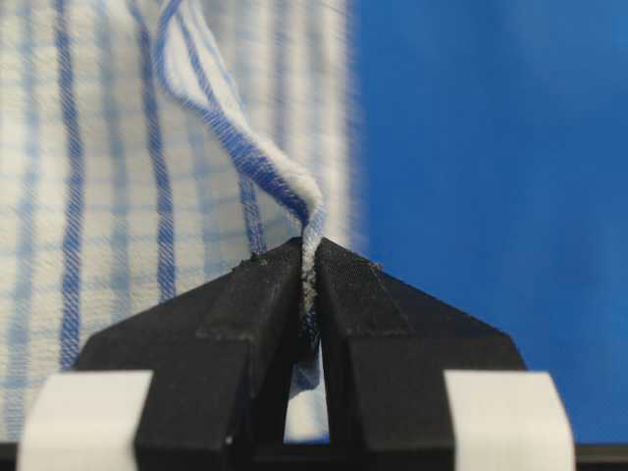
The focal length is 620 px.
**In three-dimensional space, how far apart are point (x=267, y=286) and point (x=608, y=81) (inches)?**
approximately 8.3 inches

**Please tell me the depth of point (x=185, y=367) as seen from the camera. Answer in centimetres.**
approximately 8.6 centimetres

